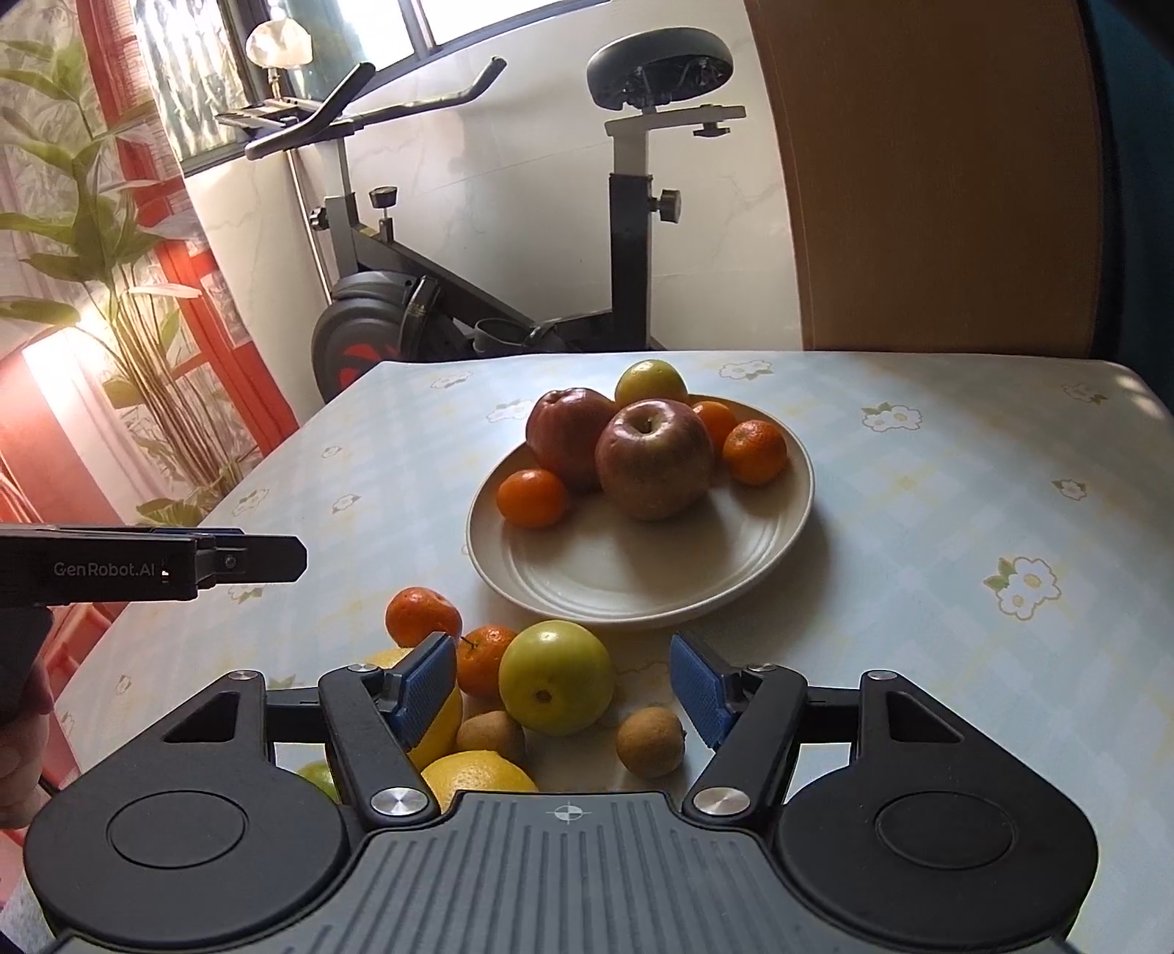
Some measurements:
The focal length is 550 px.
I'm wondering whether the green apple at pixel 556,677 is less wide than 80 mm.
Yes
Which one is more in the foreground, the wooden panel at pixel 939,169 or the green apple at pixel 556,677?
The green apple
Which one is deeper in the image, the yellow-green fruit at pixel 649,382 or the cream plate at pixel 638,566?
The yellow-green fruit
